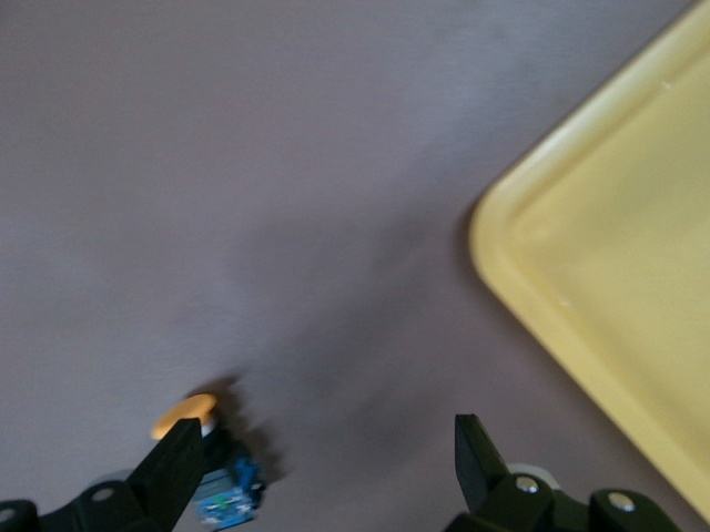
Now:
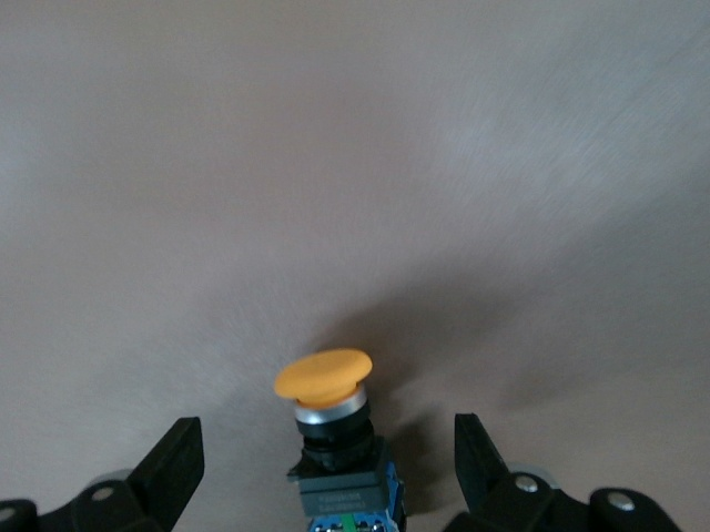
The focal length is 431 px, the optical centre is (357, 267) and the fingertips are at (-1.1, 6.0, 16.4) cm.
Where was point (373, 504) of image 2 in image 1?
[227, 487]
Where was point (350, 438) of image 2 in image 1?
[211, 447]
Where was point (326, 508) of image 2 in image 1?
[202, 495]
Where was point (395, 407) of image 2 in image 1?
[242, 420]
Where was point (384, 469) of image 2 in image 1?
[234, 464]
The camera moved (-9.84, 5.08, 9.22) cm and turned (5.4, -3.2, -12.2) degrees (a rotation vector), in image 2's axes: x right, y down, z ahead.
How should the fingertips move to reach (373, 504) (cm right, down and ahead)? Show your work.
Same point in image 1: (227, 487)
Lens distortion: small
With the camera's turn undone = (227, 487) rotated by (-5.4, 3.2, 12.2) degrees = (198, 504)
Disparity in x = 198 - 373 = -175 px
Pixels from centre = 198 - 357 = -159 px
Depth = (focal length * move right - pixels from centre * move ahead) / disparity = (431 * (-9.84) - (-159) * 9.22) / (-175) = (-4241.04 - (-1465.98)) / (-175) = -2775.06 / (-175) = 15.9 cm
Right of the camera = (x - centre x) * depth / focal length = (373 - 357) * 15.9 / 431 = 0.6 cm
Down from the camera = (y - centre y) * depth / focal length = (504 - 267) * 15.9 / 431 = 8.7 cm
From the fingertips = (right, down, depth) - fingertips = (0.6, 8.7, 15.9) - (-1.1, 6.0, 16.4) = (1.7, 2.7, -0.5) cm
If I closed now, would that point be between the fingertips? no
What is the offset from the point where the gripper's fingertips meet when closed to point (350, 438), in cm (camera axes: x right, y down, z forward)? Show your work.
Same point in image 1: (211, 447)
Lens distortion: small
With the camera's turn undone = (211, 447) rotated by (-5.4, 3.2, 12.2) degrees = (192, 458)
Disparity in x = 192 - 350 = -158 px
Pixels from centre = 192 - 357 = -165 px
Depth = (focal length * move right - pixels from centre * move ahead) / disparity = (431 * (-9.84) - (-165) * 9.22) / (-158) = (-4241.04 - (-1521.3)) / (-158) = -2719.74 / (-158) = 17.2 cm
Right of the camera = (x - centre x) * depth / focal length = (350 - 357) * 17.2 / 431 = -0.3 cm
Down from the camera = (y - centre y) * depth / focal length = (438 - 267) * 17.2 / 431 = 6.8 cm
From the fingertips = (right, down, depth) - fingertips = (-0.3, 6.8, 17.2) - (-1.1, 6.0, 16.4) = (0.8, 0.8, 0.8) cm
If I closed now, would that point be between the fingertips? maybe
